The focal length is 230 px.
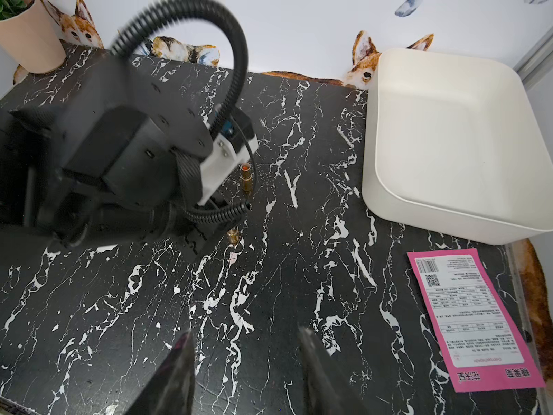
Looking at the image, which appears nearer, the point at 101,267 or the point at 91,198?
the point at 91,198

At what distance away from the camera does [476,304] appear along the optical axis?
1.239ft

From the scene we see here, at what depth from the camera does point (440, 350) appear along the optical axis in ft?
1.138

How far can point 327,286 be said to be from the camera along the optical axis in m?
0.372

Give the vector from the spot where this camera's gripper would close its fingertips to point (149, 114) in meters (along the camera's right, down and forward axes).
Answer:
(-0.056, -0.097, 0.021)

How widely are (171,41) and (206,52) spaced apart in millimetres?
98

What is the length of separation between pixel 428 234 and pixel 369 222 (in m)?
0.096

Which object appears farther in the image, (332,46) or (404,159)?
(332,46)

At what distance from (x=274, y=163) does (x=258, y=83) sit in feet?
0.756

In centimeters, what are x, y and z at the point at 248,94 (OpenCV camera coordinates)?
(-7.0, -25.0, 55.3)

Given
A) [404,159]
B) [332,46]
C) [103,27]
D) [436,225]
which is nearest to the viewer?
[436,225]

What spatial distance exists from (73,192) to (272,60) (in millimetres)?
589

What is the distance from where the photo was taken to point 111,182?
0.408 ft

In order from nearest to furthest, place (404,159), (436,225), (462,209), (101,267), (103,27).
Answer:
1. (101,267)
2. (436,225)
3. (462,209)
4. (404,159)
5. (103,27)

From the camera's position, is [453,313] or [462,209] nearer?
[453,313]

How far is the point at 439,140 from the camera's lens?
1.709ft

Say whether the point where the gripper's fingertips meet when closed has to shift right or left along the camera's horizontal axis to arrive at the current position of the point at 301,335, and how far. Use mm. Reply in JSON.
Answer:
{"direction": "right", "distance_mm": 45}

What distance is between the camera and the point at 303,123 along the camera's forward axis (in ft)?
1.715

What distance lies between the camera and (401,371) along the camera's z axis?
332 mm

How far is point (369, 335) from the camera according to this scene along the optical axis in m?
0.347

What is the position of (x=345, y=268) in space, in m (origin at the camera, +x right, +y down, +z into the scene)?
(0.107, 0.091, 0.387)

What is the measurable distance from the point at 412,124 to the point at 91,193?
0.593m

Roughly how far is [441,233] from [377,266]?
132 millimetres

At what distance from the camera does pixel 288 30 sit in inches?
21.11

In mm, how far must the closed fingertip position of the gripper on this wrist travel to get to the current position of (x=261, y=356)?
269

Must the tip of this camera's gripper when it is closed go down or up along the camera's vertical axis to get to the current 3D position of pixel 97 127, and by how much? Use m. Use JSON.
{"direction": "up", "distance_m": 0.089}

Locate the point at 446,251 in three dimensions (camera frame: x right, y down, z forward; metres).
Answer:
(0.271, 0.067, 0.412)
